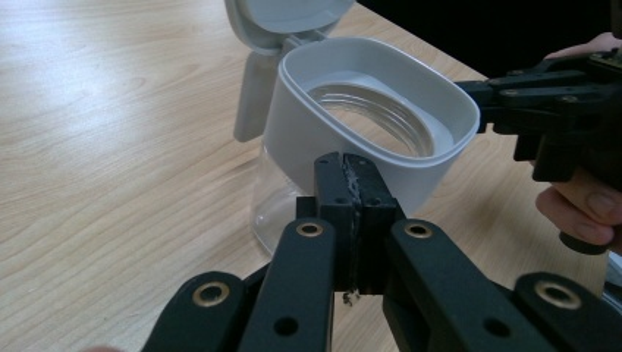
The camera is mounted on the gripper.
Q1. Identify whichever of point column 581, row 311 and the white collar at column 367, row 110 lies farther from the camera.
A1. white collar at column 367, row 110

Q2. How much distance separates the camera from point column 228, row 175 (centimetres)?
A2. 21.0

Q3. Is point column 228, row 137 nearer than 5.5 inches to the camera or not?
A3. No

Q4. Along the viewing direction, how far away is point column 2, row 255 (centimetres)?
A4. 14.6

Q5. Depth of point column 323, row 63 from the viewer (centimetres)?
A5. 15.4

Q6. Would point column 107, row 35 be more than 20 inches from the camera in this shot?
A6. No

